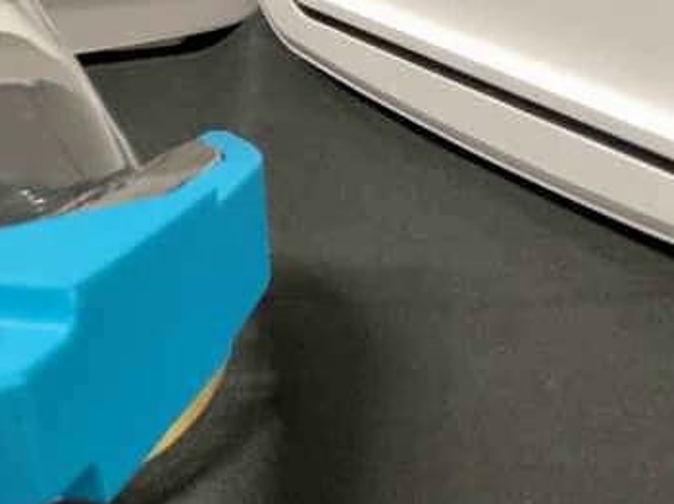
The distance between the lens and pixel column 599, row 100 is 8.6 inches.
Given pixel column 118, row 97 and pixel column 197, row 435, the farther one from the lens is pixel column 118, row 97.
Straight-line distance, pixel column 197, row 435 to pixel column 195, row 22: 8.6 inches.
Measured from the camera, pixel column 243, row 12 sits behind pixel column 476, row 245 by 4.9 inches.
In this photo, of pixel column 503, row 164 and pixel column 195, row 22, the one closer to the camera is pixel column 503, row 164.
